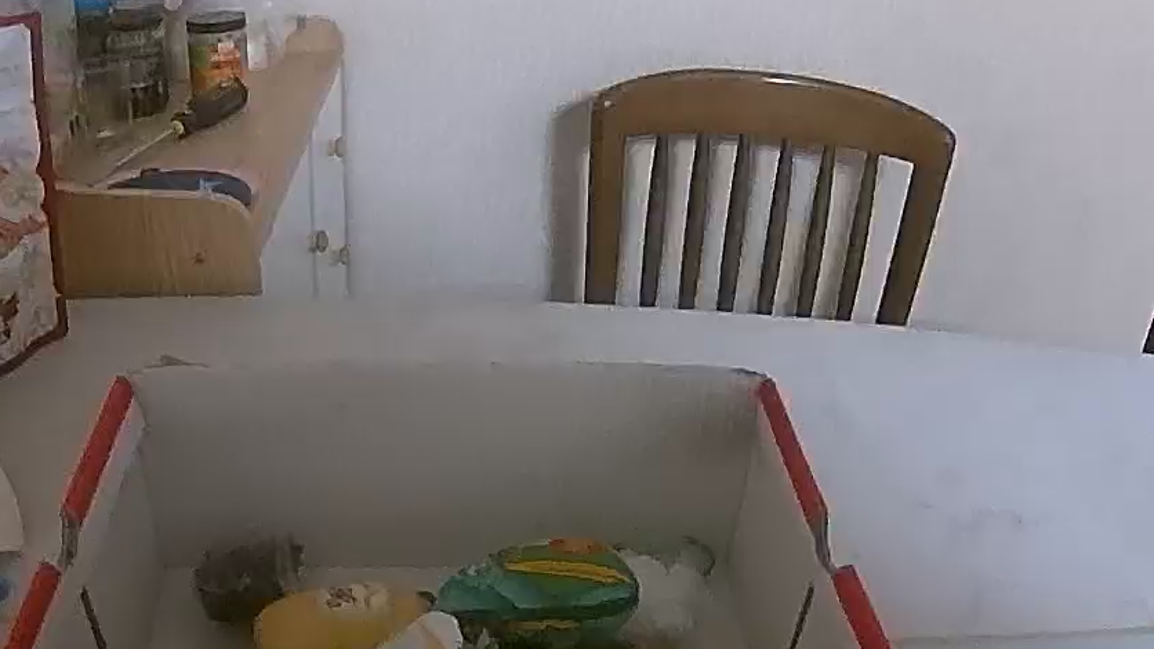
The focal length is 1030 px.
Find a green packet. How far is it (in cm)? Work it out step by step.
Position in the image: (543, 580)
Opposite edges: (441, 582), (639, 585)
Size in pixels = √((639 - 441)² + (585 - 582)²) = 198 px
Physical size ≈ 8.1 cm
Distance = focal length · physical size / size in pixels = 1030 · 8.1 / 198 = 42.1 cm
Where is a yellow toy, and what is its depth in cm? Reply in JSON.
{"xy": [329, 628], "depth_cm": 39.2}
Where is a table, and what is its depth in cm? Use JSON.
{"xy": [1081, 470], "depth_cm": 58.4}
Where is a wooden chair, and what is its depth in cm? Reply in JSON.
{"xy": [775, 112], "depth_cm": 115.5}
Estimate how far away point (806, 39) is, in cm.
121.5
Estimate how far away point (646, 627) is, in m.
0.435
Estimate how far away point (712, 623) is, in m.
0.465
